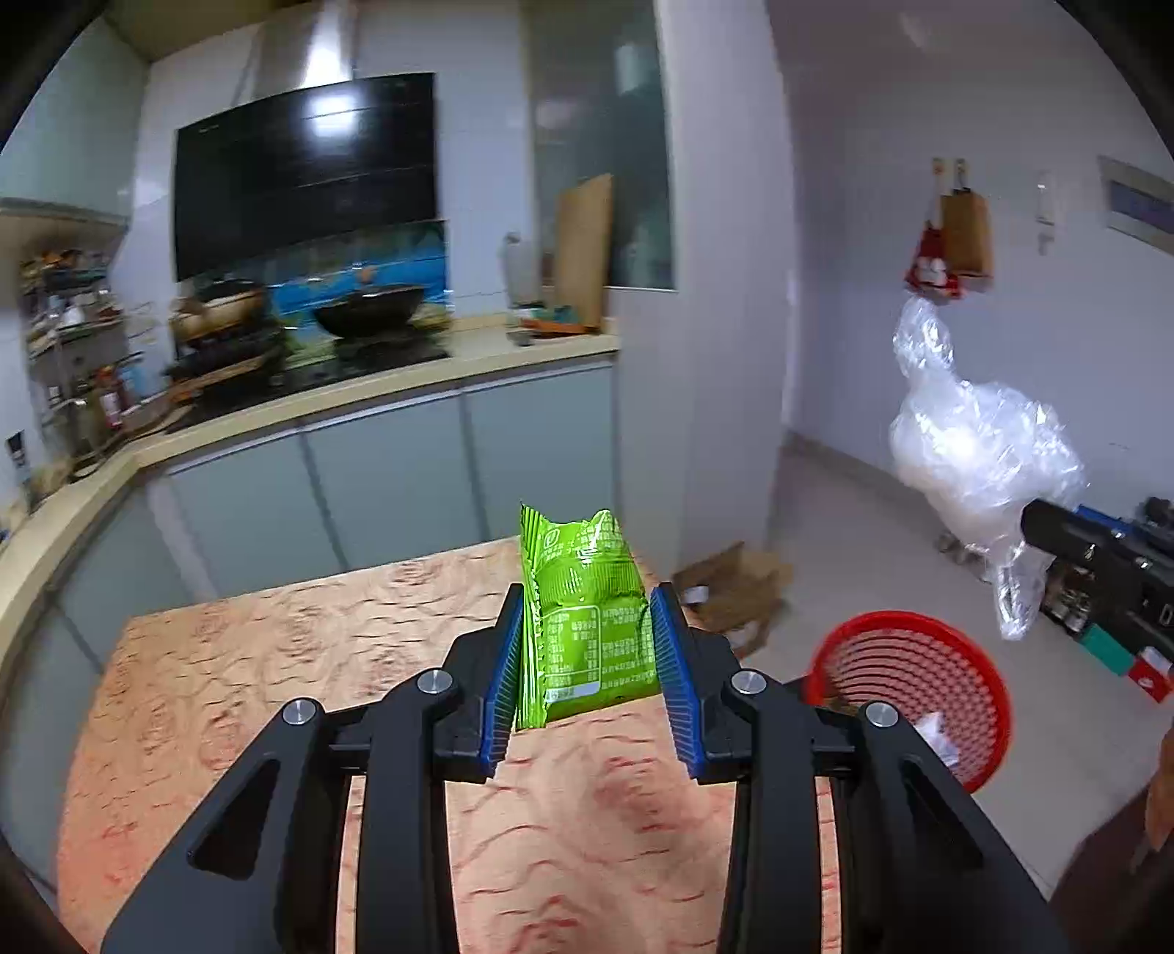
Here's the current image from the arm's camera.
(1) Does the green snack packet seen at (584,613) have a width smaller than 1 centimetre?
Solution: No.
(2) Considering only the image's vertical axis, to reach the black range hood seen at (305,166), which way does the red basket seen at (925,676) need to move?
Solution: Up.
(3) The green snack packet seen at (584,613): which way does the red basket seen at (925,676) have to move to get there, right or left?
Solution: Left.
